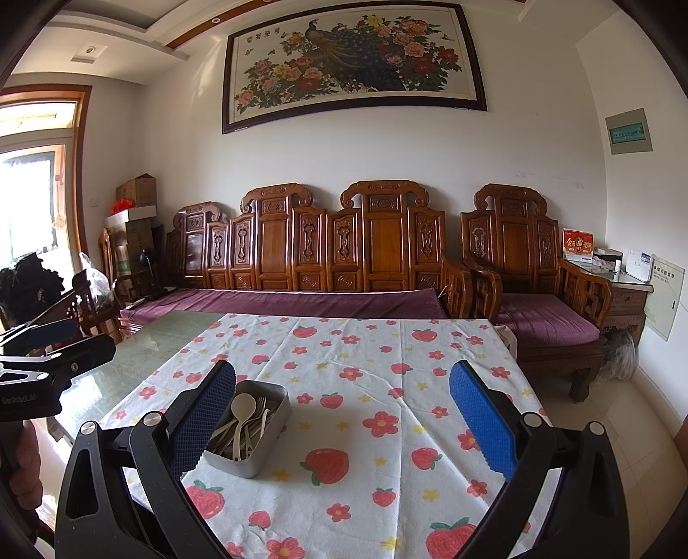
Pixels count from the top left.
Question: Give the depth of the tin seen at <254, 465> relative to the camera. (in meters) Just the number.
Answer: 0.344

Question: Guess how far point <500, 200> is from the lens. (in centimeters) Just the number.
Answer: 132.4

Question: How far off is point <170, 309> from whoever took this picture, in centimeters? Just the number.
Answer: 139.8

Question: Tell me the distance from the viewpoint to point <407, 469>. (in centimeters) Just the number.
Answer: 35.6

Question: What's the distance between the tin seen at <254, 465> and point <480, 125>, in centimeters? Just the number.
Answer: 186.6

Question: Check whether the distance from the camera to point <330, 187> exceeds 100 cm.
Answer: yes

